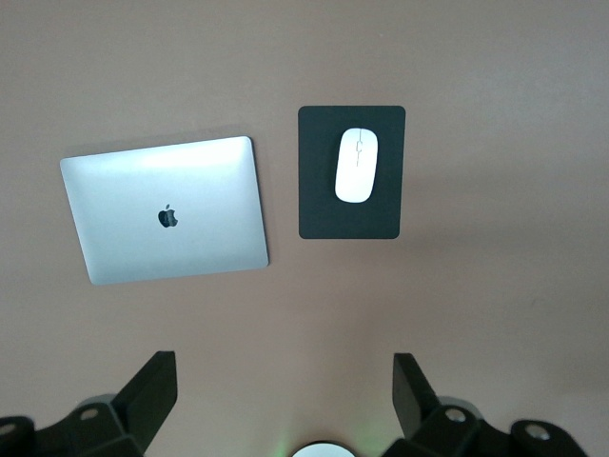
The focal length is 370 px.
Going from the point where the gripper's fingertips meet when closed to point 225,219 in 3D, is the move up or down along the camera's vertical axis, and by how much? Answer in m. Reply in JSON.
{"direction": "up", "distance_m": 0.083}

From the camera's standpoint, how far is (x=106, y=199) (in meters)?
0.59

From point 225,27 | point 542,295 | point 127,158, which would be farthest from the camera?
point 542,295

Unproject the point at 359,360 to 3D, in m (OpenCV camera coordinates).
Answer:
(0.093, 0.229, 0.660)

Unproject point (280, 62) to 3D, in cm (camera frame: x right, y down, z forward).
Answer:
(-4.1, -25.4, 54.8)

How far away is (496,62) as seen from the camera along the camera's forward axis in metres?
0.55

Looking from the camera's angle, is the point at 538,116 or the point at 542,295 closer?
the point at 538,116

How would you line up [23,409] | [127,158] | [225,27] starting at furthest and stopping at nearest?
[23,409] > [127,158] > [225,27]

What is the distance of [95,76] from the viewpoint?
1.814ft

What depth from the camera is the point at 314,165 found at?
58.2 centimetres

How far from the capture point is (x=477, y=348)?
654mm

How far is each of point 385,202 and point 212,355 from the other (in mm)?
405

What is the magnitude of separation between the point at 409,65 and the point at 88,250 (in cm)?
59.0

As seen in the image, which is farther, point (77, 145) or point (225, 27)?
point (77, 145)

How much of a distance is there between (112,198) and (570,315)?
79.8 cm

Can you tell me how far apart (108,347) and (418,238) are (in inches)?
22.70

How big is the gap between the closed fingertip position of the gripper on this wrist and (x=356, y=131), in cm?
45.2

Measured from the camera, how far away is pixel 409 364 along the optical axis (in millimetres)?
138

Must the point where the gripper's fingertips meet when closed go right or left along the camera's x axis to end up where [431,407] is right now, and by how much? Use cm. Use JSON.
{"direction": "right", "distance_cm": 4.9}

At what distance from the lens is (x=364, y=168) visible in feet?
1.84

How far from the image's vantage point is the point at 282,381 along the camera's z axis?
670 millimetres

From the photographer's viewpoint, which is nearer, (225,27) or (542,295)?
(225,27)

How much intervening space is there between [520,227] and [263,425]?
57.9 cm

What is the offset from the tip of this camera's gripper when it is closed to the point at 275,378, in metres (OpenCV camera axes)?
(-0.048, 0.203, 0.504)

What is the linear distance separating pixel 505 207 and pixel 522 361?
11.36 inches

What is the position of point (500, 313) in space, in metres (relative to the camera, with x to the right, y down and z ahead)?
(0.335, 0.141, 0.638)

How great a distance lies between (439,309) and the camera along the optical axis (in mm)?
637
